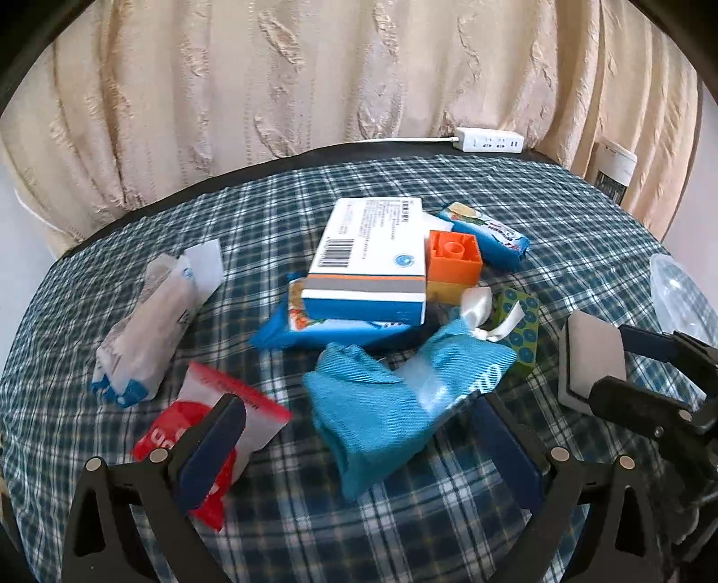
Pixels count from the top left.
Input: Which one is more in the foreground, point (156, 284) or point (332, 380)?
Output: point (332, 380)
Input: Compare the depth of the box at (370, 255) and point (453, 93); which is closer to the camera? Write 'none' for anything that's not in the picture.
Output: the box at (370, 255)
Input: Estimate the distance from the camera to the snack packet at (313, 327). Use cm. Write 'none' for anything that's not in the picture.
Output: roughly 15.1 cm
